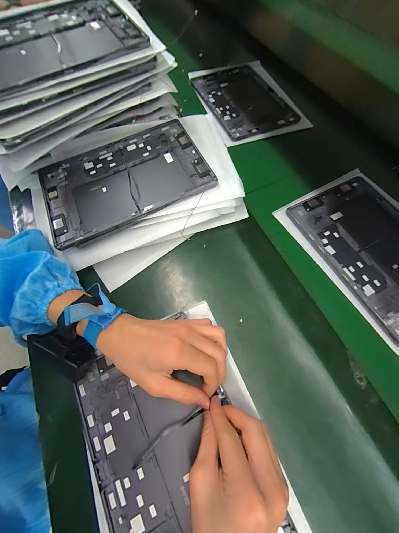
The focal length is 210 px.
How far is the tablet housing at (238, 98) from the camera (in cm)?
51.2
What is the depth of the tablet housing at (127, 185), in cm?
34.4
